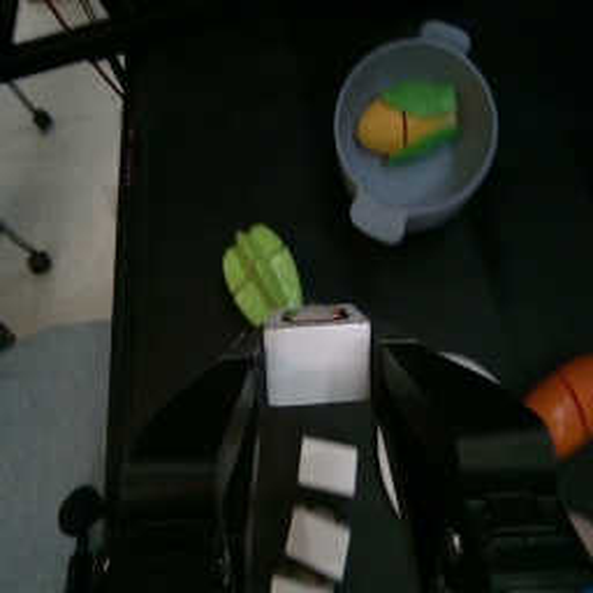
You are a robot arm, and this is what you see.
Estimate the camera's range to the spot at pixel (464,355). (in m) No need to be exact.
~0.28 m
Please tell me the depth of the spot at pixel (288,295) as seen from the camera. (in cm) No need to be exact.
~28 cm
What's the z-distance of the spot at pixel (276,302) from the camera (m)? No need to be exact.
~0.28 m
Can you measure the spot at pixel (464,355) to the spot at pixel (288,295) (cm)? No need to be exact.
~14 cm
